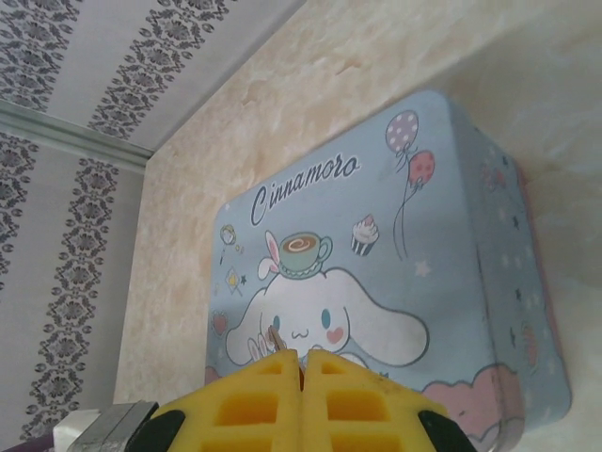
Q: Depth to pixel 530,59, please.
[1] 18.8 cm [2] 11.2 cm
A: [1] 18.8 cm
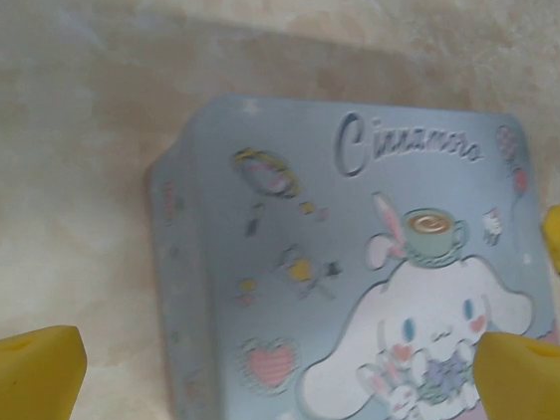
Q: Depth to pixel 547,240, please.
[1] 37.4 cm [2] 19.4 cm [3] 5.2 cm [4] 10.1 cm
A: [2] 19.4 cm
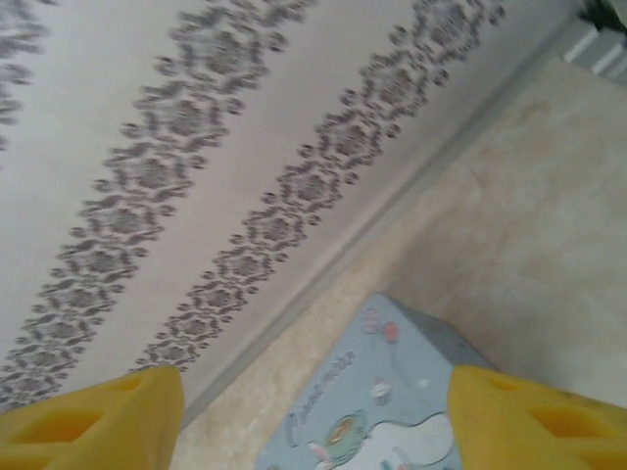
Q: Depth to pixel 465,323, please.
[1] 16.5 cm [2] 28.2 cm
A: [2] 28.2 cm
